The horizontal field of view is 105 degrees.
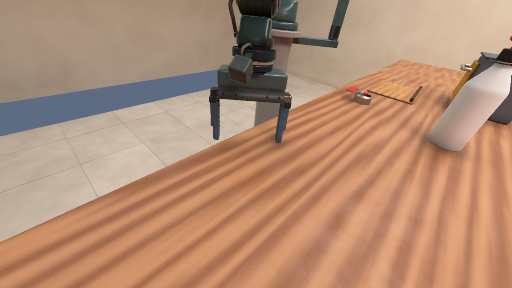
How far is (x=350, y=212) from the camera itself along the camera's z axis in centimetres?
27.0

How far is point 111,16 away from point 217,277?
9.536 feet

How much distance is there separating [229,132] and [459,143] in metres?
1.57

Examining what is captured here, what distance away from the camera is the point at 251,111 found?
2233 mm

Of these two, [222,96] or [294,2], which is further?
[294,2]

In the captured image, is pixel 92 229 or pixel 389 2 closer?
pixel 92 229

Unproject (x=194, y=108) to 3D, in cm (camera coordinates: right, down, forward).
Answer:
(-67.1, -38.7, 215.5)

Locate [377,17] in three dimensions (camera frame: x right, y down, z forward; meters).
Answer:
(1.575, -1.640, 2.559)

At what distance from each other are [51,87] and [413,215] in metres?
3.02

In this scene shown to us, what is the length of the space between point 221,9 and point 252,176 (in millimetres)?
3487

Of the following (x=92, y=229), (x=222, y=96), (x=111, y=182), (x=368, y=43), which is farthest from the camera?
(x=368, y=43)

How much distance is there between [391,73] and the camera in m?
1.03

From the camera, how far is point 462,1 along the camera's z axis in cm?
205.1

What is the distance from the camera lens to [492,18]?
1.96 metres

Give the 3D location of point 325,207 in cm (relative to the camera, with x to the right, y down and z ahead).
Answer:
(9.6, 8.8, 27.2)

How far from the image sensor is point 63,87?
2.12 meters

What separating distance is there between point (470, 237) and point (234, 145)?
0.36 m

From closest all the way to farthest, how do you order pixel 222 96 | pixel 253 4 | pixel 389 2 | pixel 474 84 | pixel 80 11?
pixel 253 4
pixel 222 96
pixel 474 84
pixel 80 11
pixel 389 2

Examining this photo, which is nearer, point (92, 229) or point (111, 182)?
point (92, 229)

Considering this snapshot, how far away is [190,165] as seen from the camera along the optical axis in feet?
1.03

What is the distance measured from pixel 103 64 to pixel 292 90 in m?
2.41

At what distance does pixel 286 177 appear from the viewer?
0.31 m

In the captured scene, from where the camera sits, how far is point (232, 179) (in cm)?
29.8
